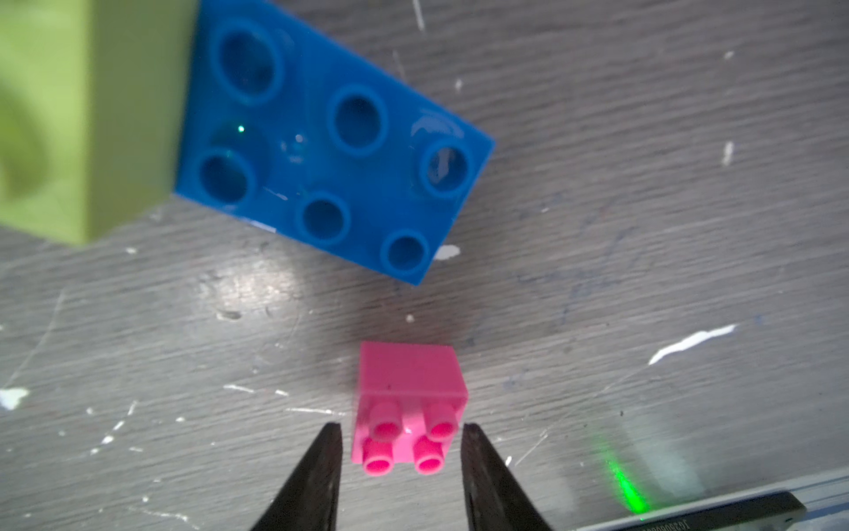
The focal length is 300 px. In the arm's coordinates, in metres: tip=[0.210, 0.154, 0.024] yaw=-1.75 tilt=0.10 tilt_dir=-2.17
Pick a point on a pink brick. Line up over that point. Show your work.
Pink brick: pixel (408, 395)
Spot straight below the gripper: (410, 437)
Error right in the picture ≈ -0.002 m
Error up in the picture ≈ 0.021 m
Picture right, in the arm's axes = (cos(yaw), sin(yaw)) = (cos(-1.75), sin(-1.75)) = (-0.178, -0.984)
Picture up, in the arm's axes = (-sin(yaw), cos(yaw)) = (0.984, -0.178)
Move = error right × picture right + error up × picture up = -0.002 × (-0.178, -0.984) + 0.021 × (0.984, -0.178) = (0.021, -0.002) m
Goal = tip + move = (0.210, 0.154) + (0.021, -0.002) = (0.231, 0.152) m
Length of the move = √(0.021² + (-0.002)²) = 0.021 m
Lined up to begin with (within 0.02 m)? 0.021 ≥ 0.02, so no
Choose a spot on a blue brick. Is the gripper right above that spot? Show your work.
Blue brick: pixel (330, 155)
Spot straight below the gripper: (410, 437)
Error right in the picture ≈ -0.015 m
Error up in the picture ≈ 0.082 m
Picture right, in the arm's axes = (cos(yaw), sin(yaw)) = (cos(-1.75), sin(-1.75)) = (-0.178, -0.984)
Picture up, in the arm's axes = (-sin(yaw), cos(yaw)) = (0.984, -0.178)
Move = error right × picture right + error up × picture up = -0.015 × (-0.178, -0.984) + 0.082 × (0.984, -0.178) = (0.083, 0.000) m
Goal = tip + move = (0.210, 0.154) + (0.083, 0.000) = (0.293, 0.154) m
Length of the move = √(0.083² + 0.000²) = 0.083 m
Lined up (within 0.02 m)? 0.083 ≥ 0.02, so no
